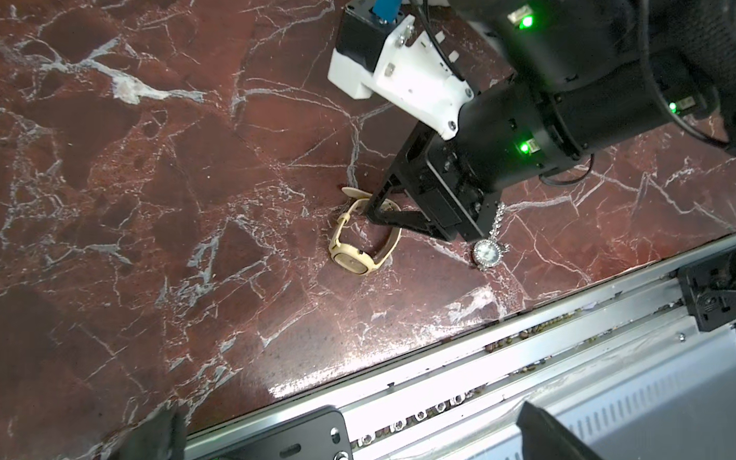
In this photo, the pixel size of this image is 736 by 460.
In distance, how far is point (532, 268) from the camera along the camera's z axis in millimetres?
362

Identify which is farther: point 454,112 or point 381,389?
point 381,389

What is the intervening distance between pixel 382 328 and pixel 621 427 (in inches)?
10.71

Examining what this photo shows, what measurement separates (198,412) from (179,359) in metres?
0.039

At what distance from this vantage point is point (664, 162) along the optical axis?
0.440 meters

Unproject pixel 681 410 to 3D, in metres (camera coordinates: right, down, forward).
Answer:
(0.335, 0.182, 0.394)

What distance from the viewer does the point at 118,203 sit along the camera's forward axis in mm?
252

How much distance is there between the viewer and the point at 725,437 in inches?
16.01

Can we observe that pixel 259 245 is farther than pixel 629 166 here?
No

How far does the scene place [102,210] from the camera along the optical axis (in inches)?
9.77

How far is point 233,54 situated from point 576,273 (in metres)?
0.390

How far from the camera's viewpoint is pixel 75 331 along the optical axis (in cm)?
23.5

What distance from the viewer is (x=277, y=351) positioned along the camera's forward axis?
276mm

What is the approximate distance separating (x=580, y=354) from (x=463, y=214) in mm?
251

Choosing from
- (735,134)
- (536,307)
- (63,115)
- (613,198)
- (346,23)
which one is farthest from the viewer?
(613,198)

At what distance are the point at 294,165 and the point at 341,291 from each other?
0.356 ft

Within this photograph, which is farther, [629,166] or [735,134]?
[629,166]

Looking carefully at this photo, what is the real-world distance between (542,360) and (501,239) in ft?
0.387

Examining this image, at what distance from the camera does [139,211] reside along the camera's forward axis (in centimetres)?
25.6

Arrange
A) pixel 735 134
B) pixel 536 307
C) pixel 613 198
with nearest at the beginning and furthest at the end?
pixel 735 134, pixel 536 307, pixel 613 198

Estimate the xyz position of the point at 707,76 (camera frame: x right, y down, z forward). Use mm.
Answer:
(123, -52, 132)

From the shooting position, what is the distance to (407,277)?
31.8 centimetres

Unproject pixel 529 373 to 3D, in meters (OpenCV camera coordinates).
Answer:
(0.156, 0.130, 0.347)
